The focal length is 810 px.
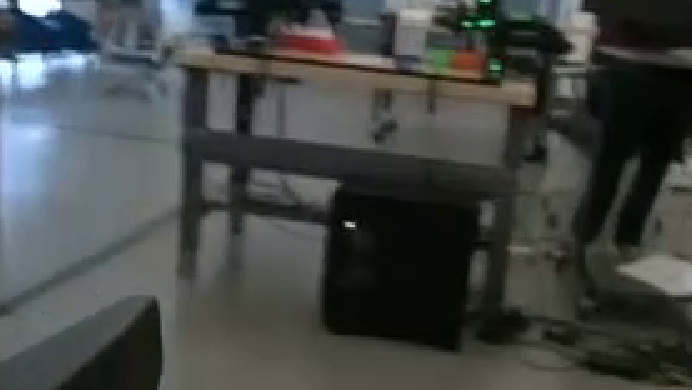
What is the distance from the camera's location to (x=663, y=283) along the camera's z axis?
3126 mm

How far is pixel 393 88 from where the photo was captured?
2.806 meters

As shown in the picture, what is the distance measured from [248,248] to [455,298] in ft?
3.639

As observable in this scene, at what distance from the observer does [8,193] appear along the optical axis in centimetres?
383.3

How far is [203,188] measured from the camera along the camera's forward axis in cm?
304.9

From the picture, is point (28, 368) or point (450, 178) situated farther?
point (450, 178)

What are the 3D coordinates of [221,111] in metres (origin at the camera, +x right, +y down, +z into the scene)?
(-0.506, -0.340, 3.325)

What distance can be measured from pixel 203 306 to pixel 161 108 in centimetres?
320.3

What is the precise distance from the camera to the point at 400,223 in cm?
263.5

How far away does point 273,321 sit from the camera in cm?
279.8

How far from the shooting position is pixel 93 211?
12.217 ft

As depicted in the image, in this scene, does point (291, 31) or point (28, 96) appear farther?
point (28, 96)

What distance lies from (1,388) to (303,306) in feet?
9.491

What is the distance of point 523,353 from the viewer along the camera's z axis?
107.78 inches

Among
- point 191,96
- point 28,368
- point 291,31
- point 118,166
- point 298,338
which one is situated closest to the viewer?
point 28,368

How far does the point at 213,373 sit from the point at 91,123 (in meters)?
3.311

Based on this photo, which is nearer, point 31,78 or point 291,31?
point 291,31

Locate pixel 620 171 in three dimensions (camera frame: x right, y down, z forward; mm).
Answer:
(1172, -101, 3432)

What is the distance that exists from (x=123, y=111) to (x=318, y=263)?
278.2 centimetres

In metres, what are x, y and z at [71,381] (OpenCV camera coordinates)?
(-0.027, 0.018, 0.081)

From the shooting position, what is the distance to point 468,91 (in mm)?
2753

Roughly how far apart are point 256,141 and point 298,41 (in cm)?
56.2

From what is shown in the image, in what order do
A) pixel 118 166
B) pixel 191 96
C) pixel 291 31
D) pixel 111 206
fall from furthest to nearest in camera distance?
pixel 118 166
pixel 111 206
pixel 291 31
pixel 191 96
